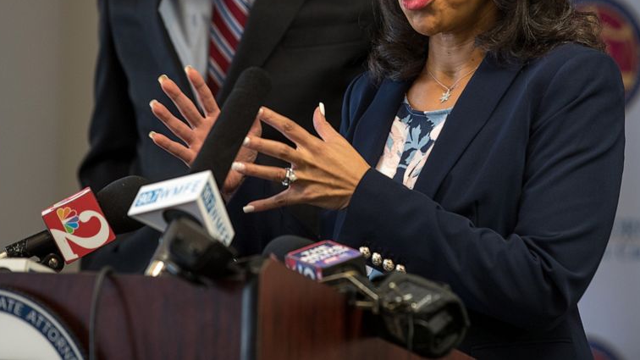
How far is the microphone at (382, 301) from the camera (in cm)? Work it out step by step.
Opposite edges: (263, 252), (464, 334)
Real size parallel to the image plane ~ 21.6 cm
Size in pixels = sqrt((464 - 263)**2 + (334 - 252)**2) = 217 px
Focal length ~ 3680 px
Depth = focal length * real size / size in pixels = 3680 * 21.6 / 217 = 366.3 cm
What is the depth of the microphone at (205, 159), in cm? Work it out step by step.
Opposite edges: (257, 67), (216, 239)
Real size parallel to the image plane ~ 17.3 cm
Size in pixels = sqrt((257 - 216)**2 + (239 - 67)**2) = 177 px
Depth = focal length * real size / size in pixels = 3680 * 17.3 / 177 = 359.7 cm
